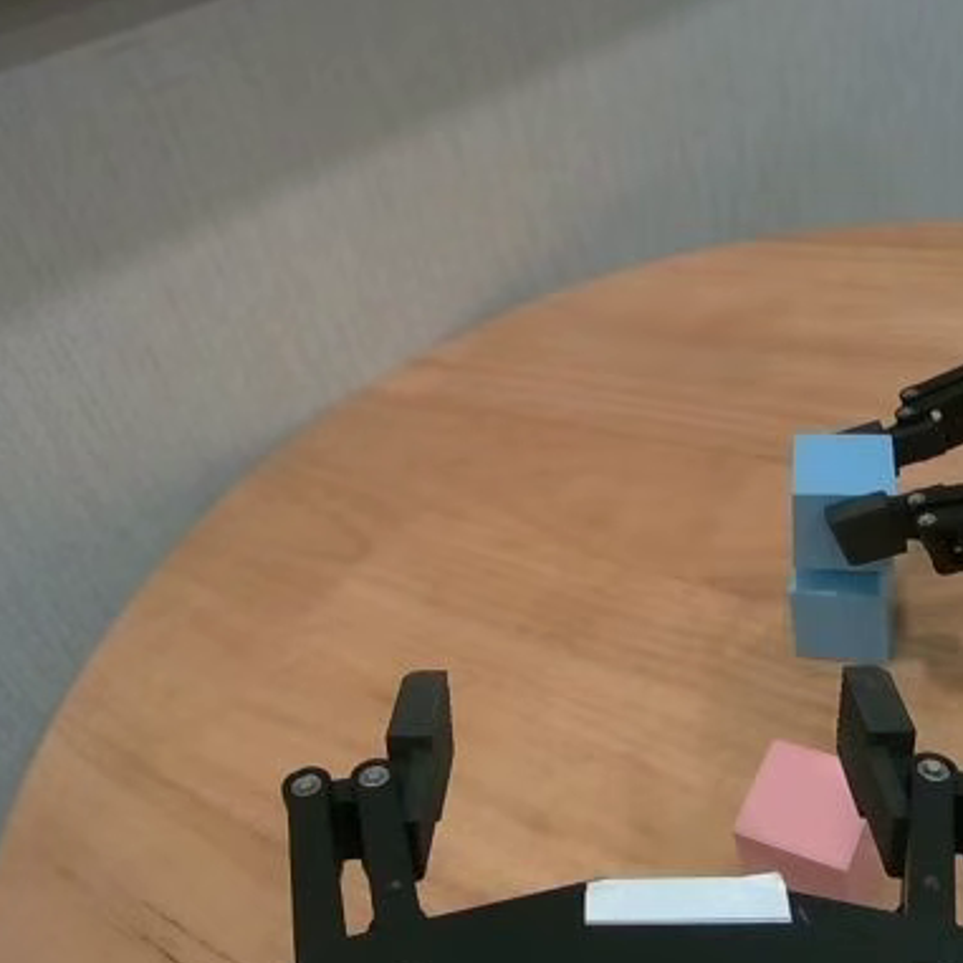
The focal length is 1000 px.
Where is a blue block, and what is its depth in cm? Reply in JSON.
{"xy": [837, 605], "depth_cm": 30.7}
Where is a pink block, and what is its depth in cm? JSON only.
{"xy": [799, 825], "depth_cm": 24.4}
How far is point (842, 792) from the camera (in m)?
0.25
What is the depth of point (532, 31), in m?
0.56
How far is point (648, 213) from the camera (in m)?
0.66
